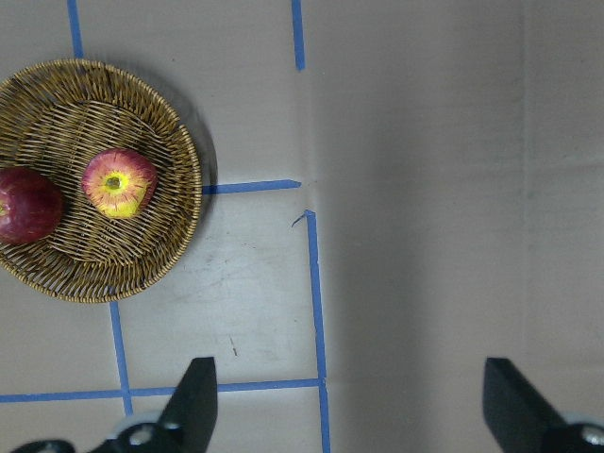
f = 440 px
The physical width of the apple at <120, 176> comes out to 2.6 in.
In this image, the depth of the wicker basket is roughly 18.8 in.
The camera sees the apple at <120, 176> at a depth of 16.9 in.
